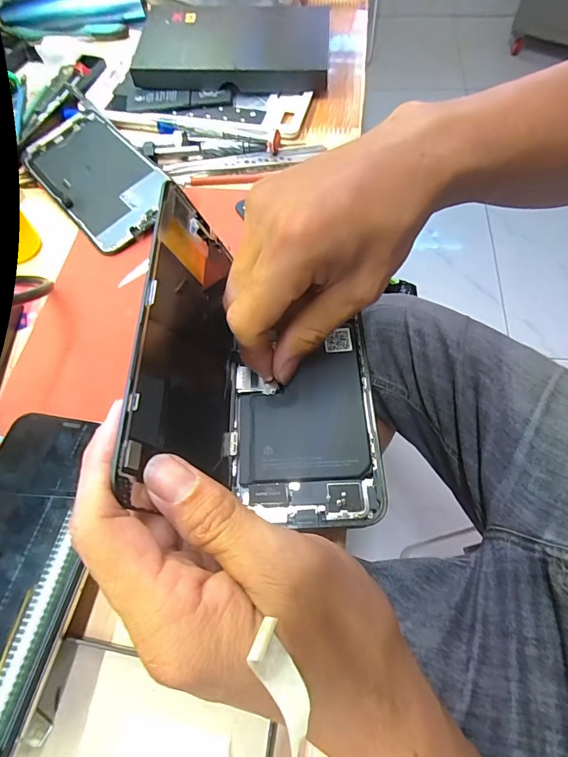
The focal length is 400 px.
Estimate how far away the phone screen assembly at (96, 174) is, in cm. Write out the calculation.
Edge pixels: (57, 127), (148, 229)
Actual size ~ 10.4 cm
Apparent size = sqrt((148 - 57)**2 + (229 - 127)**2) = 137 px
Distance = focal length * actual size / apparent size = 400 * 10.4 / 137 = 30.4 cm
